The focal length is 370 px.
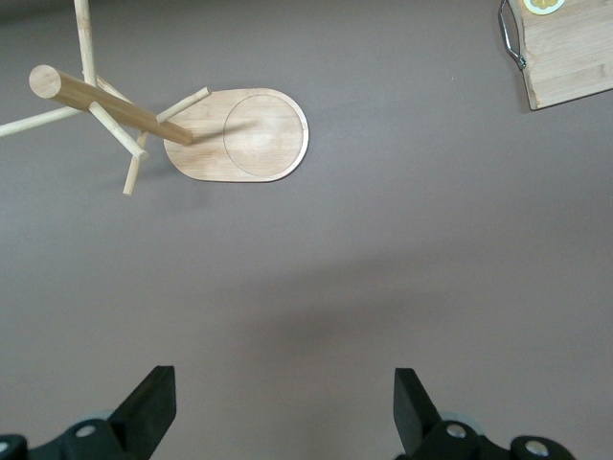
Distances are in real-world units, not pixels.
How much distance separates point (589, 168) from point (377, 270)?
0.345 m

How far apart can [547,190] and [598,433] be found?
0.400 m

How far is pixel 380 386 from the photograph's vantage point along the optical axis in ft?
1.952

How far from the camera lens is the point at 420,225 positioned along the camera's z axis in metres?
0.562

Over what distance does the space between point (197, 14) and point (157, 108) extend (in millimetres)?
149

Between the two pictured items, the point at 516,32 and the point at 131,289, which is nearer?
the point at 516,32

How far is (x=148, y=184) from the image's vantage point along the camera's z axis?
0.572m

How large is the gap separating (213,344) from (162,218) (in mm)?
216

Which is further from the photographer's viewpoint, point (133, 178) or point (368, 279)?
point (368, 279)

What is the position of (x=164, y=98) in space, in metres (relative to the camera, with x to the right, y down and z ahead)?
(-0.218, -0.204, 0.555)

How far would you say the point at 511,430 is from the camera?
595 mm

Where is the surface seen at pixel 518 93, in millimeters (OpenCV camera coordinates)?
(303, -204, 533)

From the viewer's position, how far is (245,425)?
613 millimetres

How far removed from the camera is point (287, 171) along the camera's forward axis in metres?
0.553

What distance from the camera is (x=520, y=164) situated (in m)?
0.545

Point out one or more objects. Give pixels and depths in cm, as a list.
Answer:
- rack (240, 137): 55.2 cm

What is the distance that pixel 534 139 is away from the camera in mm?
540

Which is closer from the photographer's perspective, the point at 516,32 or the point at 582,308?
the point at 516,32
